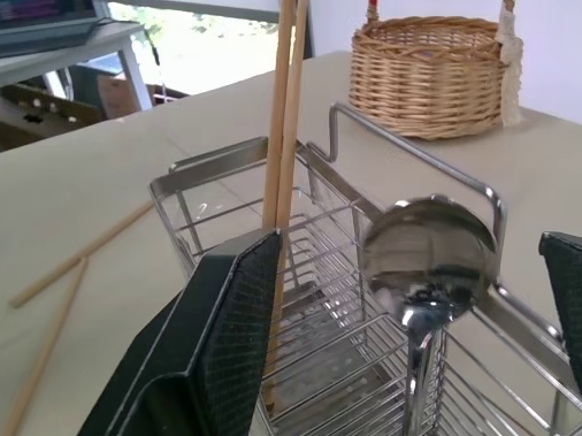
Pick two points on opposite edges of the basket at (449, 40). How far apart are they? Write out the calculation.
Physical span: about 21.5 cm
Opposite edges: (352, 40), (520, 40)
Span in the image = 520 - 352 = 168 px
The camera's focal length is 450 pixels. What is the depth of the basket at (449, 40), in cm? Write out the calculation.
Depth = focal length * physical span / span in the image = 450 * 21.5 / 168 = 57.6 cm
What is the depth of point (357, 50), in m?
0.585
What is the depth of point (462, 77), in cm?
53.6
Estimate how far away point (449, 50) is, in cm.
54.2
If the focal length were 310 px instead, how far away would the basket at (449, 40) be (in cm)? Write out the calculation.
Depth = focal length * physical span / span in the image = 310 * 21.5 / 168 = 39.7 cm
